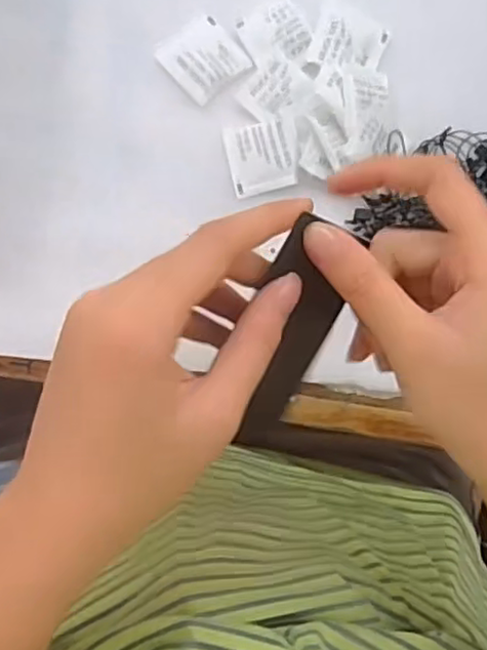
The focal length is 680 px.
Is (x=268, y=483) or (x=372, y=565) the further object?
(x=268, y=483)

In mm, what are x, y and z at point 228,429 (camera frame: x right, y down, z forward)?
(-5, 35, 237)

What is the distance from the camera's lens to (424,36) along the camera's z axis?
1.308 ft

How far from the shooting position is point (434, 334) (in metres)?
0.235

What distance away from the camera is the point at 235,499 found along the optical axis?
1.257 feet

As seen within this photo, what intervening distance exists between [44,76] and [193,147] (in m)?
0.088

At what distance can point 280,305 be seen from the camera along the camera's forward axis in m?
0.248

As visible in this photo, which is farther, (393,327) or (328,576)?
(328,576)

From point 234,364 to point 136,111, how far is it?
7.99 inches

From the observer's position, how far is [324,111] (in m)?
0.375

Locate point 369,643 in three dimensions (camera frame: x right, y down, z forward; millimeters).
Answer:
(57, 141, 312)

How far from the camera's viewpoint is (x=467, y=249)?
24.1cm

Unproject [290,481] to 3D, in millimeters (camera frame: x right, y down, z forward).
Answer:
(29, 95, 421)

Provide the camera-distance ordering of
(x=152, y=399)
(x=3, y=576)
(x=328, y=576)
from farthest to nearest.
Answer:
(x=328, y=576) → (x=3, y=576) → (x=152, y=399)

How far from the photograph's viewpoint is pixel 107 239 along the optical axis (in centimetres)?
37.9

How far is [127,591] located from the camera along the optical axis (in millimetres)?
329

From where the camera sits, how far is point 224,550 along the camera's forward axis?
1.112ft

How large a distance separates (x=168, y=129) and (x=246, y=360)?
19.3 cm

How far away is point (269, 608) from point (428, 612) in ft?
0.322

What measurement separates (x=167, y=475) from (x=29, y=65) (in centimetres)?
25.2

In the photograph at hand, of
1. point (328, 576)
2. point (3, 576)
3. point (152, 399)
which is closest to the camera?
point (152, 399)

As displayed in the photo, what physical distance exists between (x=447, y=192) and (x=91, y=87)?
0.726 ft

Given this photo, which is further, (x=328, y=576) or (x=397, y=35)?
(x=397, y=35)
